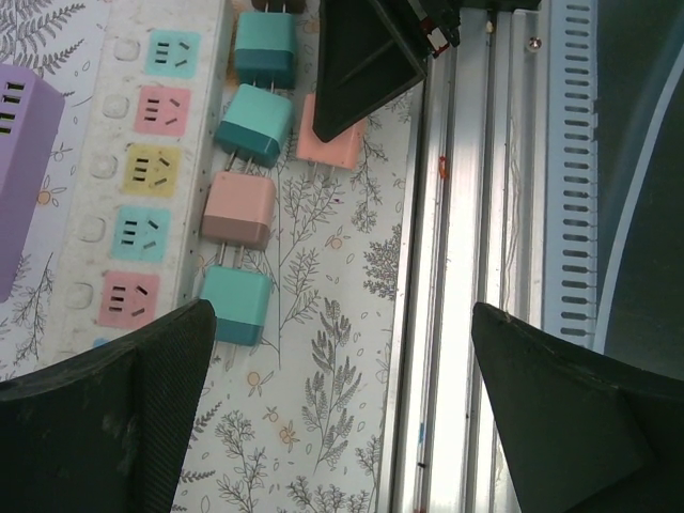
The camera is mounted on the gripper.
Query: What depth would a depth sensor at the camera report for the loose plugs at pixel (x=237, y=208)? I need it in centimetres. Tell me briefly.
Result: The camera is 27.0 centimeters from the loose plugs at pixel (x=237, y=208).
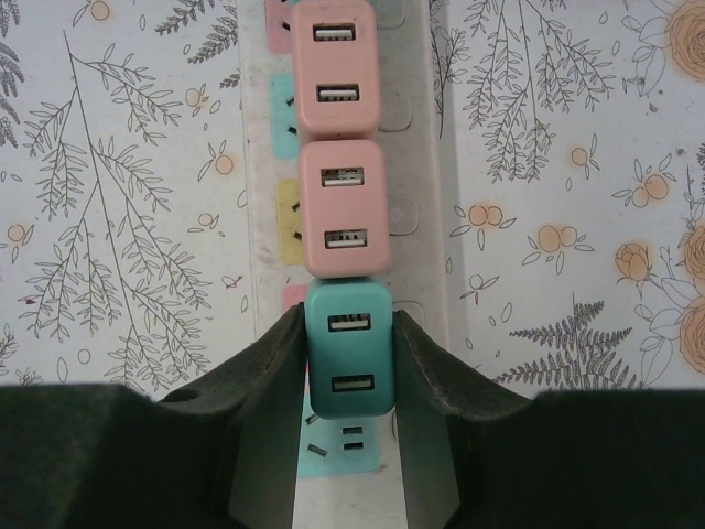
Query: What depth would a depth sensor at the camera report for the glossy teal plug at pixel (x=350, y=353)? I need it in centimetres. Tell me briefly.
Result: The camera is 12.7 centimeters from the glossy teal plug at pixel (x=350, y=353).
